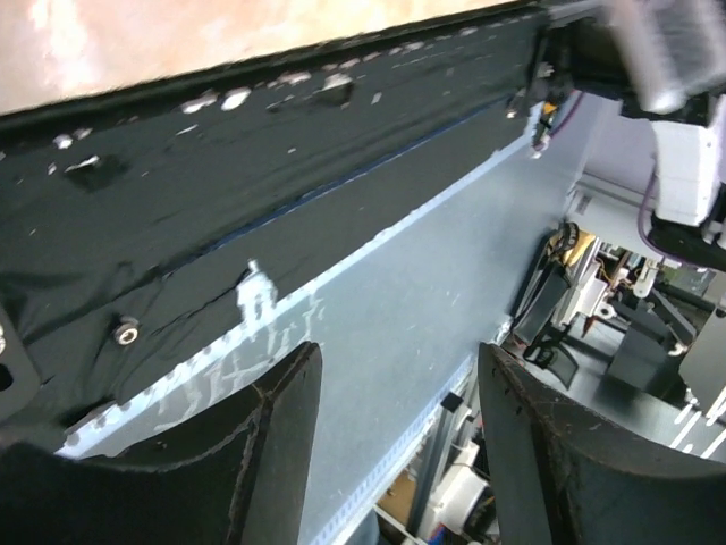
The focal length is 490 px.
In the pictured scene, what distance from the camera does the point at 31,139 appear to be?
0.468 ft

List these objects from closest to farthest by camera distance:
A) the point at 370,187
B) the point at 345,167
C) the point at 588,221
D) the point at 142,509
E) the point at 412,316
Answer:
the point at 142,509 → the point at 345,167 → the point at 370,187 → the point at 412,316 → the point at 588,221

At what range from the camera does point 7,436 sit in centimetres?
17.2

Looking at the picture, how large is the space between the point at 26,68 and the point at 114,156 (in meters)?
0.03

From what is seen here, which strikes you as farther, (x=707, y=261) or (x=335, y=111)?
(x=707, y=261)

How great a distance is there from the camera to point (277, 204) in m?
0.24

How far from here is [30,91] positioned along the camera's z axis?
0.449 ft

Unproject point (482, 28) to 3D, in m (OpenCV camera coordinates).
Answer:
(0.081, -0.165, 0.325)

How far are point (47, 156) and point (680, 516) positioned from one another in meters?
0.17

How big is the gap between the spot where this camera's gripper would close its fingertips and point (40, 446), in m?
0.10

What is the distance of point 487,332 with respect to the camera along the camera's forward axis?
33.18 inches

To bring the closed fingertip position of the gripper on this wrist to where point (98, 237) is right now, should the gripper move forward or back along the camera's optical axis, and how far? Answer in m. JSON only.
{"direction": "forward", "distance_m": 0.023}

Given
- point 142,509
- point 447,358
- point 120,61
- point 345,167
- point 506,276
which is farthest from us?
point 506,276

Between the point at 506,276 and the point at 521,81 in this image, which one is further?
the point at 506,276

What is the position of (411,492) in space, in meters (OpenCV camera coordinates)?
(0.111, 0.501, 1.109)

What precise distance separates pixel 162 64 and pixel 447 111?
0.722 ft

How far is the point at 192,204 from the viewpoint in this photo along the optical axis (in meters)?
0.20

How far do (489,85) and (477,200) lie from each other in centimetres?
12.3

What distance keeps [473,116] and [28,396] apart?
0.32 meters

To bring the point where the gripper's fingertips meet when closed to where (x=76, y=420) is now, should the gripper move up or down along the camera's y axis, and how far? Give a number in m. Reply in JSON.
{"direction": "down", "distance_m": 0.038}

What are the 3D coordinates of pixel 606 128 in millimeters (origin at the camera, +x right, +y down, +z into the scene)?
(440, -259, 854)

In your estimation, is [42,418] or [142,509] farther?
[42,418]

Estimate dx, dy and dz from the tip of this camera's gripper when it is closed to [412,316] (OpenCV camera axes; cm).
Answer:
(3.8, 2.3, 32.3)

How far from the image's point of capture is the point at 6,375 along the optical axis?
163 mm

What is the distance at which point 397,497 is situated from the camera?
1.14 meters

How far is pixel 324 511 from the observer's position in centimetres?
54.1

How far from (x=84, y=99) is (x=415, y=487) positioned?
3.617 ft
